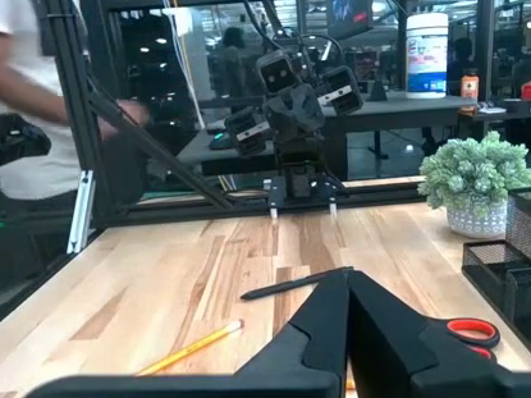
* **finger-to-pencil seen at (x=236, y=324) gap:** 341 millimetres
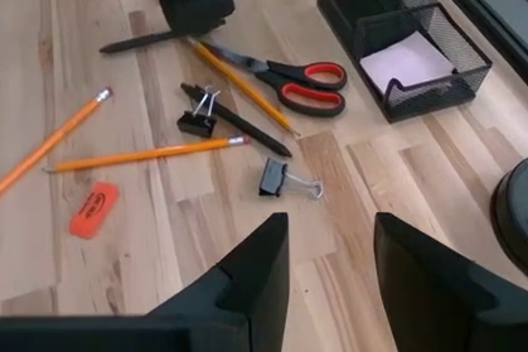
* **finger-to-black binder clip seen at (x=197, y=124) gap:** 309 millimetres
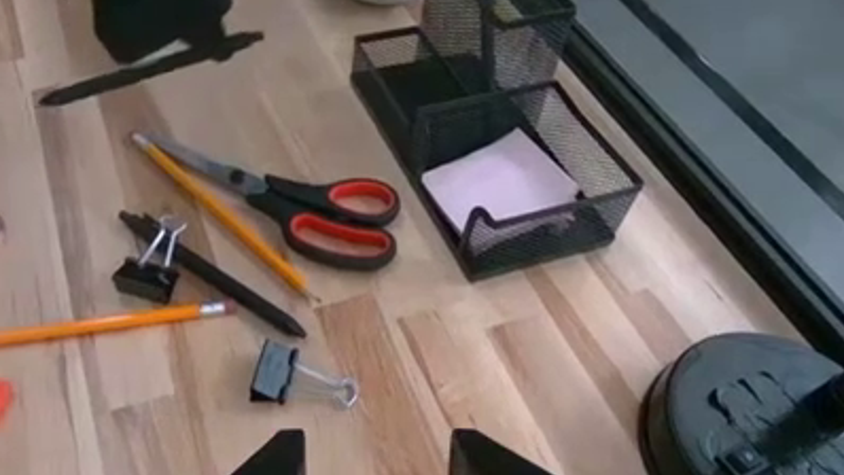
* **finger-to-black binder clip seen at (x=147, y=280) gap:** 308 millimetres
